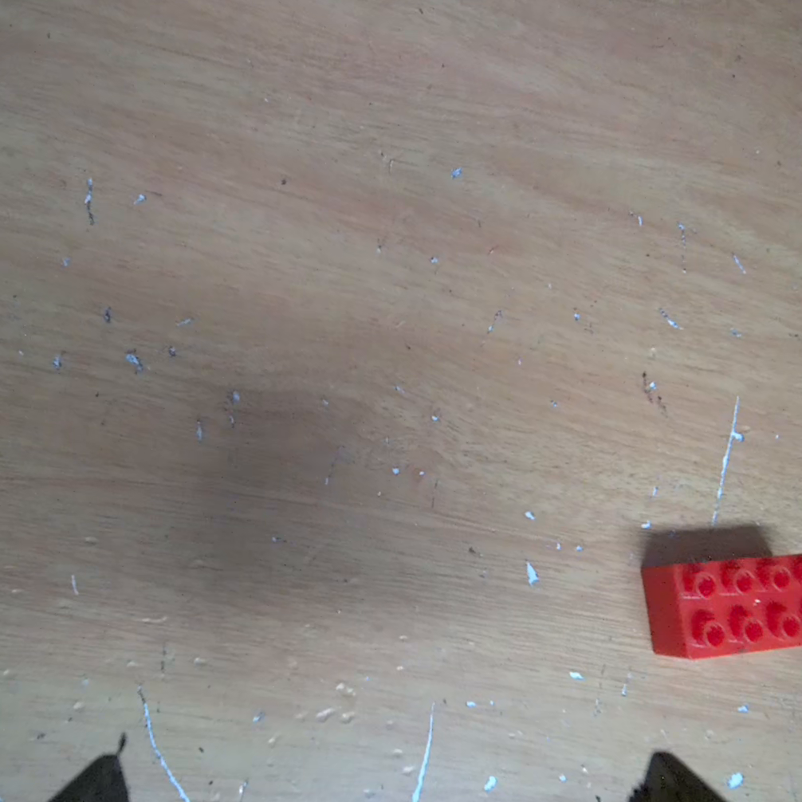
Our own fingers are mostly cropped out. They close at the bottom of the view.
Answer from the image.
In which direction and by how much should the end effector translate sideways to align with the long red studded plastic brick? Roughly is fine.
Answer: 141 mm to the right
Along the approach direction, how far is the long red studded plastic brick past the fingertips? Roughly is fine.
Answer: 97 mm
